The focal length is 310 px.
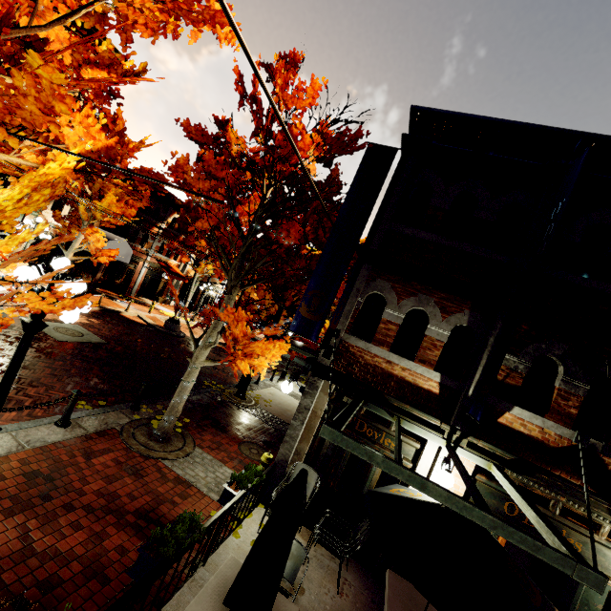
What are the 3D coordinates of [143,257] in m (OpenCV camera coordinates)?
(-13.86, -4.13, 26.17)

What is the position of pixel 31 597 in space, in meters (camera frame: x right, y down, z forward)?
(-3.27, 3.49, 3.66)

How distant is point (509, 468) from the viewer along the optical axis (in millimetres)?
5824

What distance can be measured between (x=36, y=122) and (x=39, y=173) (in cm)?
87

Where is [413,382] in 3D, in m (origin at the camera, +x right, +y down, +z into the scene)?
(2.32, 1.64, 6.53)

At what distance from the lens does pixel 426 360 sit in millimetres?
6527

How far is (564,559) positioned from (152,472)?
6.91 metres

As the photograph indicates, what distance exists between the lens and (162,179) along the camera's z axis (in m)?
5.48

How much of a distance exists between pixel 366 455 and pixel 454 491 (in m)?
3.75

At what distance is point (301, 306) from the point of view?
7508mm

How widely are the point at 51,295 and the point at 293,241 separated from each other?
460cm

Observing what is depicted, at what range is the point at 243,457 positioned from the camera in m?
8.63

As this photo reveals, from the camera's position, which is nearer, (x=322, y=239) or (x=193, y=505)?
(x=193, y=505)

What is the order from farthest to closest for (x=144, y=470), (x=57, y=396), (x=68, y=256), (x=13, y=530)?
(x=68, y=256)
(x=57, y=396)
(x=144, y=470)
(x=13, y=530)

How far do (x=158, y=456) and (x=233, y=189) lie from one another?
687 cm

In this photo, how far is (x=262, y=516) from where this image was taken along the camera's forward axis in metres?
6.58

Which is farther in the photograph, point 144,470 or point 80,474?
point 144,470

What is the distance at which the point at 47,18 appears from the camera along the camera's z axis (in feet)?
10.8

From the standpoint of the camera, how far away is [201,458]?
772 cm

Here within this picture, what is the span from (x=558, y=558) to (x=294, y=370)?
1757 centimetres

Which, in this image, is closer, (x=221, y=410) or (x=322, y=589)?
(x=322, y=589)

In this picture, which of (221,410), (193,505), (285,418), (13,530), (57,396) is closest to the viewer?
(13,530)

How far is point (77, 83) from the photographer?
282cm
